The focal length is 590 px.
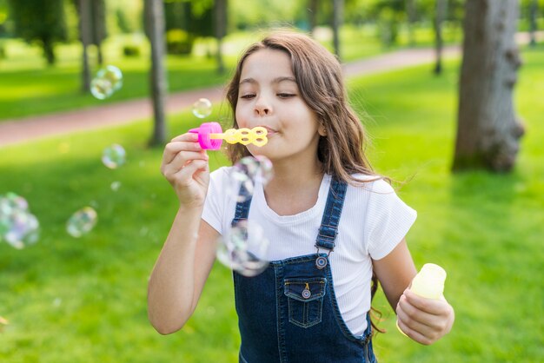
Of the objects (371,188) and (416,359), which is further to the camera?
(416,359)

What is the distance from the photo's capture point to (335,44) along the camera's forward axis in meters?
10.7

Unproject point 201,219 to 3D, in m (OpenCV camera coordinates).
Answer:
(-0.21, 0.11, 1.72)

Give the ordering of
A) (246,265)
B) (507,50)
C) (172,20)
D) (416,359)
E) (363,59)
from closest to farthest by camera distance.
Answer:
(246,265)
(416,359)
(507,50)
(363,59)
(172,20)

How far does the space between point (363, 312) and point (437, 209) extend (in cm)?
357

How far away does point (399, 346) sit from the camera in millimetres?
3145

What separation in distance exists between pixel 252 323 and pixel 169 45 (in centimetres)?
2543

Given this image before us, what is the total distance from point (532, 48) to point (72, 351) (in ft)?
69.9

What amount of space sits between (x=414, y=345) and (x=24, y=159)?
18.9ft

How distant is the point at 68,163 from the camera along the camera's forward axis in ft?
23.0

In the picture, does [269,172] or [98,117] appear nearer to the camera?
[269,172]

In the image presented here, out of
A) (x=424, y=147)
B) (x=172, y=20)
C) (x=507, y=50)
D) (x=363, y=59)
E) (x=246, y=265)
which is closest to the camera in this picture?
(x=246, y=265)

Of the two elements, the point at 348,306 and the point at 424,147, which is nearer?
the point at 348,306

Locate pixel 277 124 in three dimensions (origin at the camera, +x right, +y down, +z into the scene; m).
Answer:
(0.01, -0.15, 1.53)

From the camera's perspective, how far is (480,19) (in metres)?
5.79

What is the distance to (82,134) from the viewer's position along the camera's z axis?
8.77 m

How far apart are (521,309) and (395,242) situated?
2.20 metres

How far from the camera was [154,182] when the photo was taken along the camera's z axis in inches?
236

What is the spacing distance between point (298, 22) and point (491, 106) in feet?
149

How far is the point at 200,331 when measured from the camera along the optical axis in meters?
3.30

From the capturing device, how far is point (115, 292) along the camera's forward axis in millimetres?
3730

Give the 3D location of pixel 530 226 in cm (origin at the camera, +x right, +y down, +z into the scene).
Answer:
(204, 35, 464)

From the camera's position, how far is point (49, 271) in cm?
409
